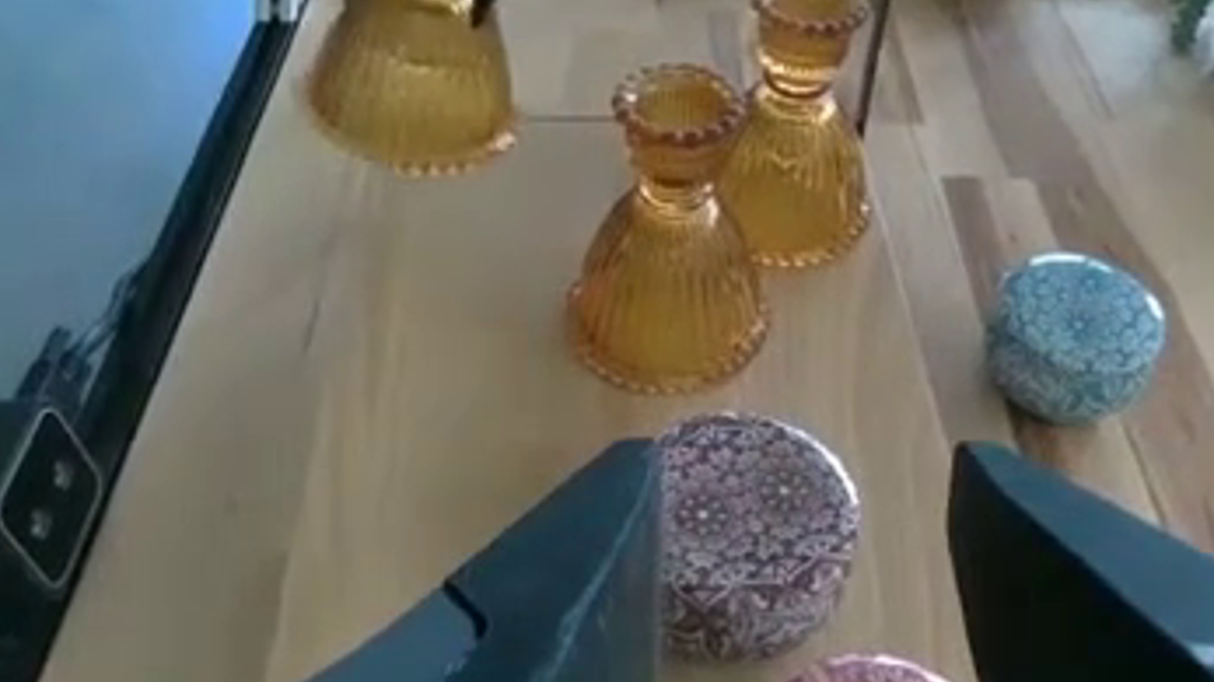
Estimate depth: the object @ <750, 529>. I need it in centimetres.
28.6 cm.
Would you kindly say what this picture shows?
It shows a gripper's dark fingers near small round patterned tins and amber glass pieces on a wooden surface.
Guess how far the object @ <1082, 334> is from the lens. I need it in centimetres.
40.7 cm.
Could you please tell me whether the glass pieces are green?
No, they are amber.
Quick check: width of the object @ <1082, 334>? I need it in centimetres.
6.0 cm.
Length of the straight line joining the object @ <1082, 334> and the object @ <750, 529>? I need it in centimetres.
17.8 cm.
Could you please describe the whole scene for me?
Three amber glass pieces with ribbed, flared bases and beaded rims stand on a light wooden surface, with a round purple patterned tin in front of them and part of a pink one at the bottom edge. A similar blue patterned tin sits to the right on a wooden surface with darker streaks. Two dark gripper fingers reach in from the bottom, and a black edge with a socket-like panel runs along the left.
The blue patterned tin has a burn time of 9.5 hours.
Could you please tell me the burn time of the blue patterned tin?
9.5 hours
